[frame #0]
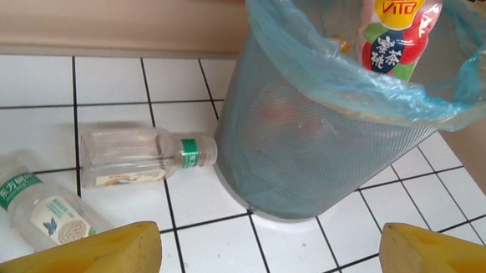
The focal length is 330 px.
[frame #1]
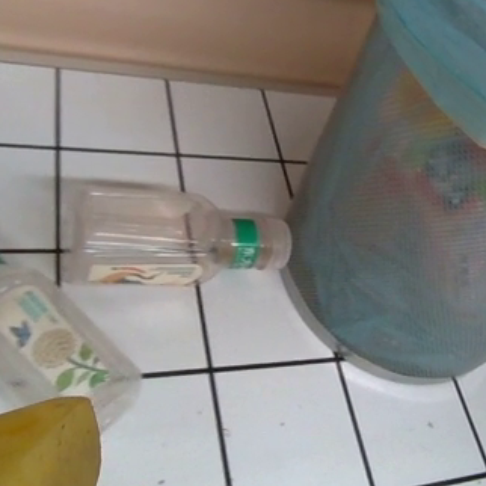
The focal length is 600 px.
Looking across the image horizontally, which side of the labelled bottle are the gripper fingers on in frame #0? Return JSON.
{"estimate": "left"}
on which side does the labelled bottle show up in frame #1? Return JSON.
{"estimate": "left"}
